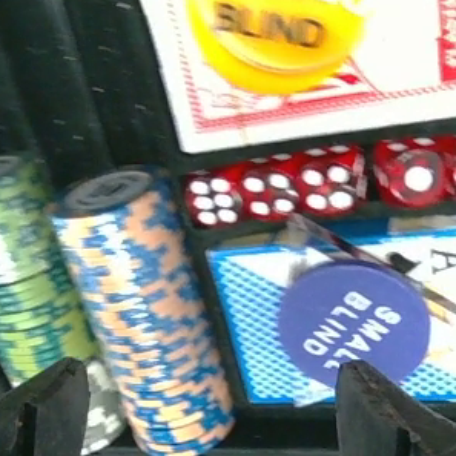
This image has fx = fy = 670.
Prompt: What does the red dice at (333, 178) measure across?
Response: The red dice at (333, 178) is roughly 0.020 m across.

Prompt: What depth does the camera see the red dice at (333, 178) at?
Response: The depth at the red dice at (333, 178) is 0.193 m.

